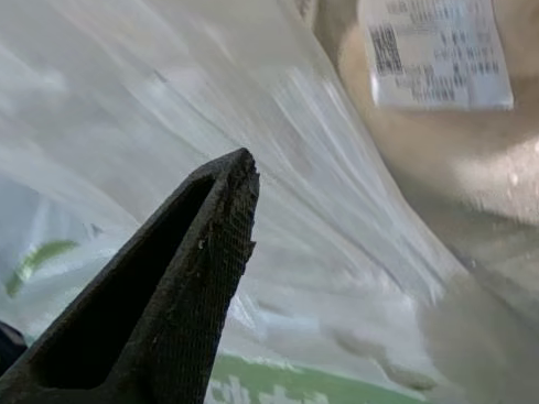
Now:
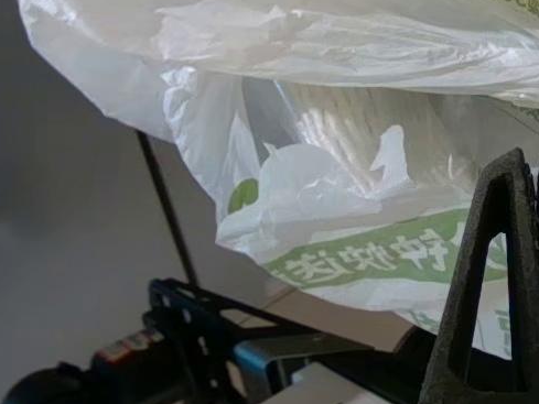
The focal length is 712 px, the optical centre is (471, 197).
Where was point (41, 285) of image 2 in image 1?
out of view
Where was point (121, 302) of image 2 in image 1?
out of view
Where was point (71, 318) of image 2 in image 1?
out of view
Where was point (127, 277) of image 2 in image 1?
out of view
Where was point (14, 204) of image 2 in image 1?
out of view
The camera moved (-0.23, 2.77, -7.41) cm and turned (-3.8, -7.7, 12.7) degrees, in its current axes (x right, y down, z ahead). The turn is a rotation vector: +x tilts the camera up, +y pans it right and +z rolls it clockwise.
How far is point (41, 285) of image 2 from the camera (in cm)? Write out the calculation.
Match in image 1: out of view, so can't triangulate
Depth by eye ≈ 83.7 cm
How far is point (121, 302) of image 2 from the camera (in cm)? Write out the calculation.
Match in image 1: out of view, so can't triangulate
Depth by eye ≈ 92.0 cm
